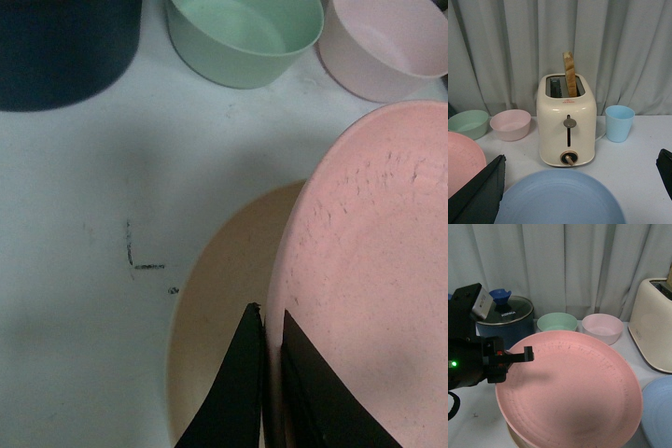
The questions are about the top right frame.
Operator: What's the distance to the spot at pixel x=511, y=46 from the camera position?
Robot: About 48.1 centimeters
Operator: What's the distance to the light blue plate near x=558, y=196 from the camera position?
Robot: About 36.0 centimeters
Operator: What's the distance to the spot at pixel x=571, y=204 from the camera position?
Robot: About 34.4 centimeters
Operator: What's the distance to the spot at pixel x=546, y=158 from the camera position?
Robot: About 41.6 centimeters
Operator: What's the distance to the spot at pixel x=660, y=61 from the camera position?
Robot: About 51.0 centimeters
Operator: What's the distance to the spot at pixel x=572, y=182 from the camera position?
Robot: About 37.9 centimeters
